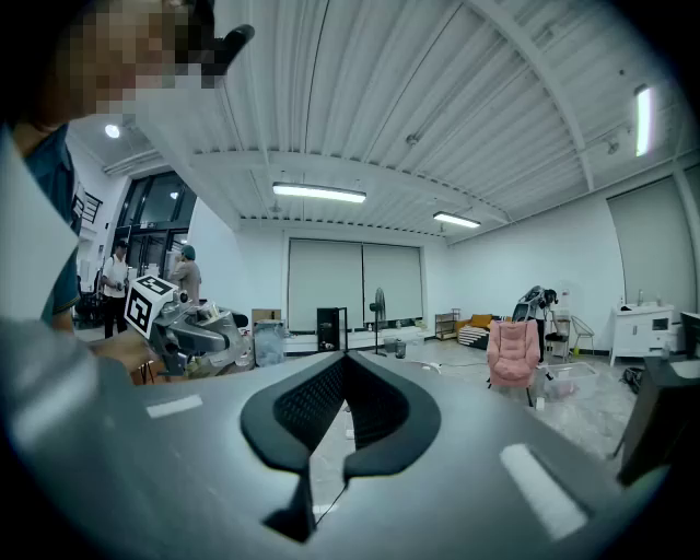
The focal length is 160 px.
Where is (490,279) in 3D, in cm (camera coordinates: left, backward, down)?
(-346.5, -336.2, 10.4)

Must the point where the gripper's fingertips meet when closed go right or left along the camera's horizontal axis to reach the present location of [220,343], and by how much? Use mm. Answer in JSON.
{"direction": "left", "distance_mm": 163}

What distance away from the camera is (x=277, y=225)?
11.239 feet

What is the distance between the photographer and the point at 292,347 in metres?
3.233

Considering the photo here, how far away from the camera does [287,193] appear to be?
6.141ft

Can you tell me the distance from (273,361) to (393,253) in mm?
3735

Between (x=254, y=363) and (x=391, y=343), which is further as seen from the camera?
(x=391, y=343)

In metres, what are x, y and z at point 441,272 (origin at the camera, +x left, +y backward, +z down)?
(-2.644, -4.438, -0.069)

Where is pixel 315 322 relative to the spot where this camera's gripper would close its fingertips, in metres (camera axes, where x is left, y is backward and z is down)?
(0.780, -3.539, 1.016)

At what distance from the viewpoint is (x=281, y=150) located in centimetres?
155.5

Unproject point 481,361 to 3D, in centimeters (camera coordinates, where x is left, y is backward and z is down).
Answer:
(-236.8, -230.8, 155.3)

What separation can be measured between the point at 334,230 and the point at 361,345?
108.12 inches

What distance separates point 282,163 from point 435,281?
445.6 cm

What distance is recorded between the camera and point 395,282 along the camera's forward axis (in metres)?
4.245

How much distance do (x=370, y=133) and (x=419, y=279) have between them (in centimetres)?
384.6

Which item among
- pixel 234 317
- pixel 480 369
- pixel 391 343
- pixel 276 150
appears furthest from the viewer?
pixel 391 343

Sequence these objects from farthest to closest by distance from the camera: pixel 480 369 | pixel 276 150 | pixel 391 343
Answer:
pixel 391 343, pixel 480 369, pixel 276 150

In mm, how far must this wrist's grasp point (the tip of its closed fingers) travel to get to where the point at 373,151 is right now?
2181

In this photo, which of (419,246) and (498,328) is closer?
(498,328)

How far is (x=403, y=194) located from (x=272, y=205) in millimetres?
2324

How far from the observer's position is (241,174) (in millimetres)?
1838

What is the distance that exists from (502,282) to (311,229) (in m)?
4.662

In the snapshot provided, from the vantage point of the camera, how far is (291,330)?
137.07 inches

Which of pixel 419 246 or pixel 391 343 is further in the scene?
pixel 419 246

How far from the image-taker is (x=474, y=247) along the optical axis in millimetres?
3830

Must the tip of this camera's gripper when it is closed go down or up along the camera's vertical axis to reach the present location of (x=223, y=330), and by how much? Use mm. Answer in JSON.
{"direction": "down", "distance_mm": 33}

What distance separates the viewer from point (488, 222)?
10.546 ft
